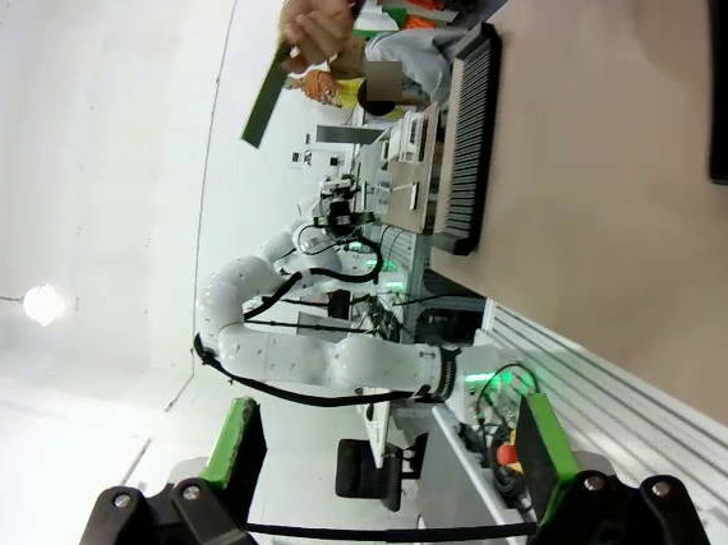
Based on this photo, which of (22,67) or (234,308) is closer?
(234,308)

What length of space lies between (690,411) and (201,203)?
5.322 m

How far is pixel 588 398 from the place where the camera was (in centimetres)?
67.9

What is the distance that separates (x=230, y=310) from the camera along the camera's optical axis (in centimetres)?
100.4

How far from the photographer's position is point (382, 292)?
217.1cm

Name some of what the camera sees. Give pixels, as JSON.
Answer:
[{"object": "PCB", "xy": [263, 96]}]

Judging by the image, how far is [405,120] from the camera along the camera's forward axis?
7.868 ft

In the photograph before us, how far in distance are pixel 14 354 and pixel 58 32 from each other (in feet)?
13.485

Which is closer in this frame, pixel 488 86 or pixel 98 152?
pixel 488 86

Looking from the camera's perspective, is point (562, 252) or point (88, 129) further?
point (88, 129)

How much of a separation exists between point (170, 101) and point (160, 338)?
2.889 metres

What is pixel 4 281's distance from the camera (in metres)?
4.726

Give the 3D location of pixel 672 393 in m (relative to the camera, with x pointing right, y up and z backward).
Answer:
(0.278, -0.109, -0.340)

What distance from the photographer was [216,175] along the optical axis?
510.5cm

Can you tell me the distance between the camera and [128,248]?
198.86 inches

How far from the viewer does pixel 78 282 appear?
498.4 centimetres

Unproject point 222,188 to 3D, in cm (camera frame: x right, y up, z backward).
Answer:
(-165.1, 98.5, -515.1)

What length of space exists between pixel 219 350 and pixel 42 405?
420.0 centimetres
